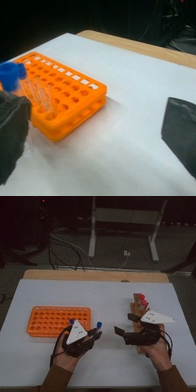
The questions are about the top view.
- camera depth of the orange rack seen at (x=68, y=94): 29.6 centimeters
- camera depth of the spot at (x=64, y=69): 38.4 centimeters
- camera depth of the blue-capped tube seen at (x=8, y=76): 12.7 centimeters
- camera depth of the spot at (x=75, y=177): 23.3 centimeters
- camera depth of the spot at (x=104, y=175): 23.4 centimeters
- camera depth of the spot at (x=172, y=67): 41.2 centimeters
